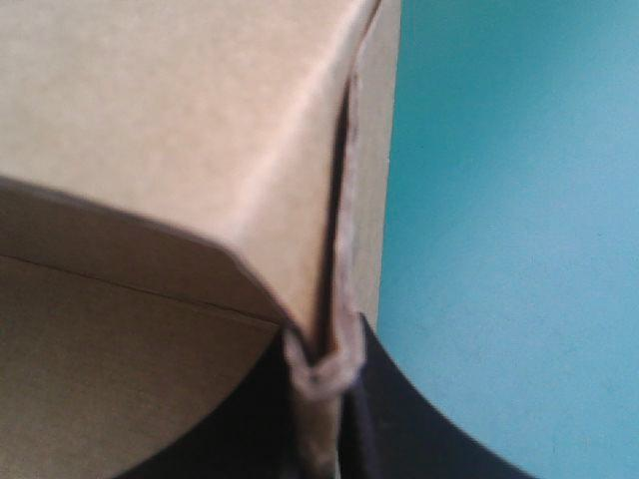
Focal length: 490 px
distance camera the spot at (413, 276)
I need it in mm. 258 millimeters.
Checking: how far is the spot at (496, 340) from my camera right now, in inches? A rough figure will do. 9 inches.
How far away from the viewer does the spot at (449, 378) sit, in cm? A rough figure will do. 23 centimeters.
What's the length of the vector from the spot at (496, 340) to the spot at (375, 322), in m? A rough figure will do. 0.06 meters.
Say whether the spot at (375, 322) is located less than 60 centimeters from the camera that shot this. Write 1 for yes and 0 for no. 1
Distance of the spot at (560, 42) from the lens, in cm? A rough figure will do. 33 centimeters.
